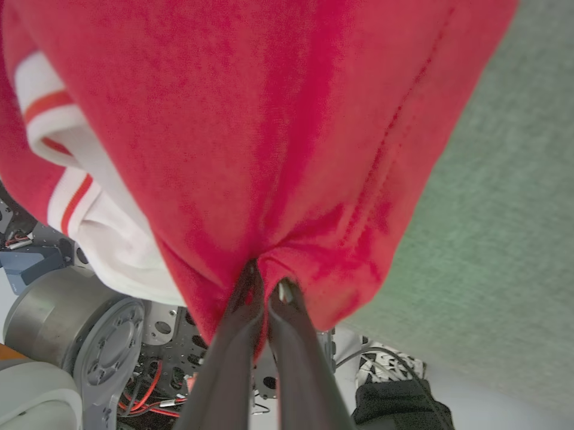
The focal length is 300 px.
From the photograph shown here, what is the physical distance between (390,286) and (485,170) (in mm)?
52

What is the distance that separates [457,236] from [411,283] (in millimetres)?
25

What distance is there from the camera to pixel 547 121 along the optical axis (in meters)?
0.08

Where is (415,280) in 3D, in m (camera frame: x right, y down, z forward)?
(0.047, 0.024, 0.114)

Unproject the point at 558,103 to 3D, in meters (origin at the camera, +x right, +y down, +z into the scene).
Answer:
(0.068, -0.028, 0.078)

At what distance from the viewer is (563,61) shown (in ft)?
0.24

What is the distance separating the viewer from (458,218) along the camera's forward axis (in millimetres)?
99

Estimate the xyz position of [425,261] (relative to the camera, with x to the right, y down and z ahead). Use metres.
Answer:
(0.048, 0.016, 0.109)

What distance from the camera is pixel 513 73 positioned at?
0.08m

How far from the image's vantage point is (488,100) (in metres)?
0.08

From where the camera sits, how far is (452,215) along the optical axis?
0.325ft

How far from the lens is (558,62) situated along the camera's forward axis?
7.5cm

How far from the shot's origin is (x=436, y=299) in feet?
0.37

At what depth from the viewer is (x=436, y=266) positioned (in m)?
0.11
